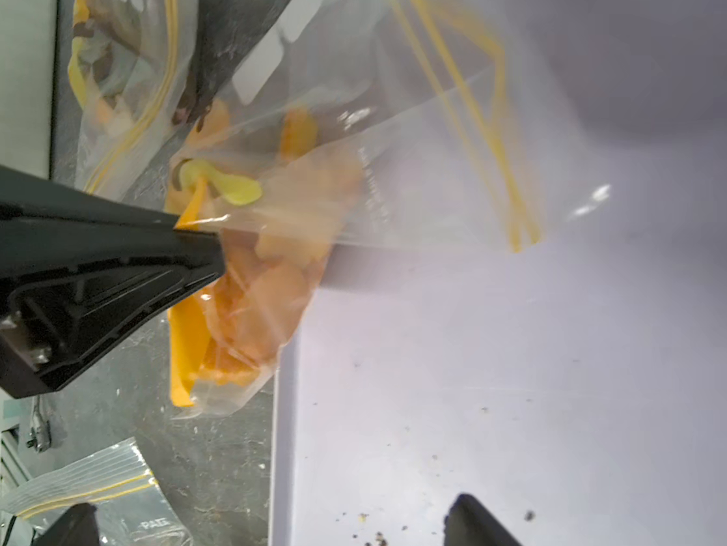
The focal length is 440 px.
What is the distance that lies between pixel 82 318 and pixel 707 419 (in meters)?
0.204

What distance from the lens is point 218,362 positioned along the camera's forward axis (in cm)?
16.1

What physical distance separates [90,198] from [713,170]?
0.191 m

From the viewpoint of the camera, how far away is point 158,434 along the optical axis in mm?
338

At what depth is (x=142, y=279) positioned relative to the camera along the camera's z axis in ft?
0.450

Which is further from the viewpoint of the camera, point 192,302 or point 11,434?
point 11,434

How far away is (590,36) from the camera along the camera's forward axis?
175mm

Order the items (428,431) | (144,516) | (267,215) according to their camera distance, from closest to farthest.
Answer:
(267,215)
(428,431)
(144,516)

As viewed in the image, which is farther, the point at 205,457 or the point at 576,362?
the point at 205,457

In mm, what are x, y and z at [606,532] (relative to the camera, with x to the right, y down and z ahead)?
(82, 85, 174)

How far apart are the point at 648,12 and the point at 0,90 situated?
1.745 ft

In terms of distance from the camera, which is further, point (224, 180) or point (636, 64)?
point (636, 64)

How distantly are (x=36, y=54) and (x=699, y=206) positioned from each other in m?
0.571

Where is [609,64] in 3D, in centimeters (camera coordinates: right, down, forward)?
(7.9, -6.5, 17.3)

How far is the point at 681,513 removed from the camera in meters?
0.163

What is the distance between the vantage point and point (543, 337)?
7.22 inches

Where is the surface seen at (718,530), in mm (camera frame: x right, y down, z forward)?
(104, 74, 159)

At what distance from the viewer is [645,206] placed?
0.551ft

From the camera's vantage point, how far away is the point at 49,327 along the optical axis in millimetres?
125

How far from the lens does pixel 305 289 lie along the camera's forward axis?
0.193m

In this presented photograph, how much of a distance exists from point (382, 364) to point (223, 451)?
0.487 ft

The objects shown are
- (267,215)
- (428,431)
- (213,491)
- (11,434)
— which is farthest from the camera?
(11,434)
